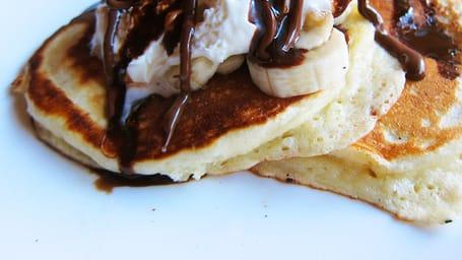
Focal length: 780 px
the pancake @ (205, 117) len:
11.4 cm
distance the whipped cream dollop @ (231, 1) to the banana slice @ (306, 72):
3.2 cm
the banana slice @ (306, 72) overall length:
3.0 cm
